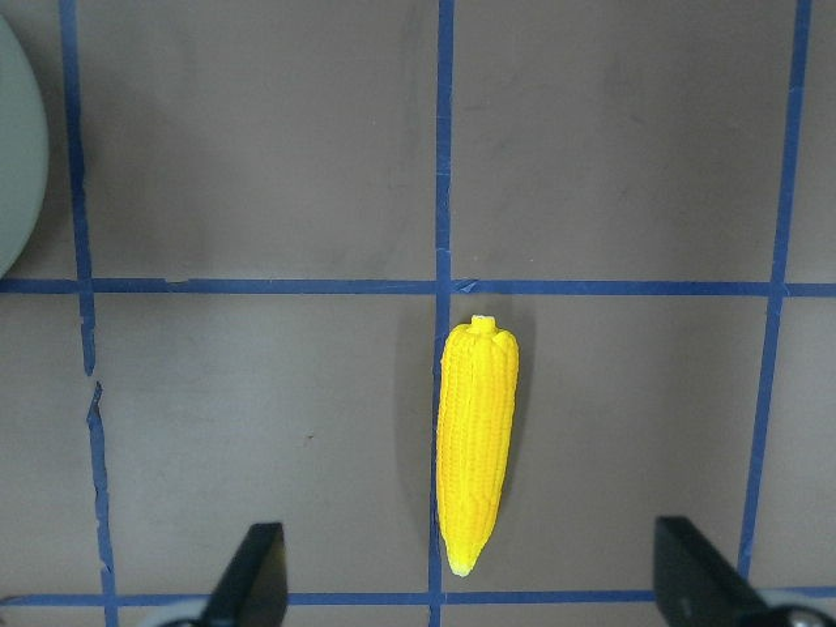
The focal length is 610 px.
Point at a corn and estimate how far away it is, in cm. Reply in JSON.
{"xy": [480, 362], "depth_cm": 38.2}
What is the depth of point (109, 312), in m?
0.412
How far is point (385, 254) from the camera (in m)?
0.411
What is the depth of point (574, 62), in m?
0.392
